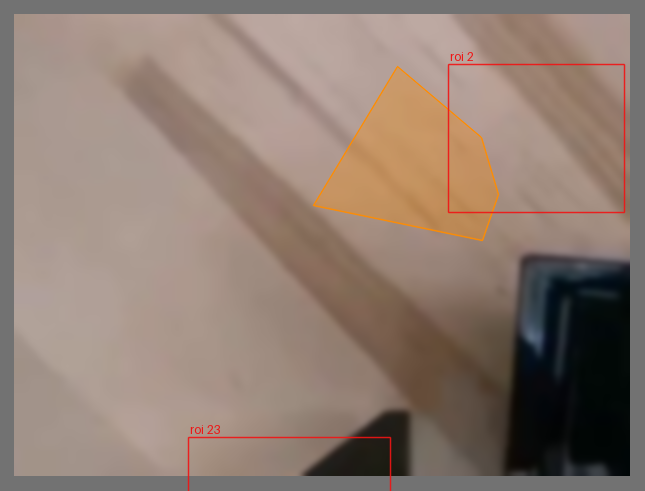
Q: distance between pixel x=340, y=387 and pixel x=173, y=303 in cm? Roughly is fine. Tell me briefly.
Approximately 3 cm.

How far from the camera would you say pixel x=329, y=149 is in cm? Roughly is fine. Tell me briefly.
About 11 cm from the camera.

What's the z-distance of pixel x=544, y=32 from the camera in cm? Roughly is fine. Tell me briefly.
Estimated at 10 cm.

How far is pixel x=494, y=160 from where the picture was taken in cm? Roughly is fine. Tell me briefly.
The depth is 10 cm.

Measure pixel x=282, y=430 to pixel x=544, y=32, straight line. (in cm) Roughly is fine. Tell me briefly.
roughly 7 cm

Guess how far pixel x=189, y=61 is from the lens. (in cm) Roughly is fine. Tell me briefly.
I'd estimate 11 cm.

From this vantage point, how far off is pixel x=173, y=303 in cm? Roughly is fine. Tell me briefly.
Roughly 12 cm.

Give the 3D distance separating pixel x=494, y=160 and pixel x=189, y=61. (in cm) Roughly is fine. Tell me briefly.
Best guess: 5 cm.

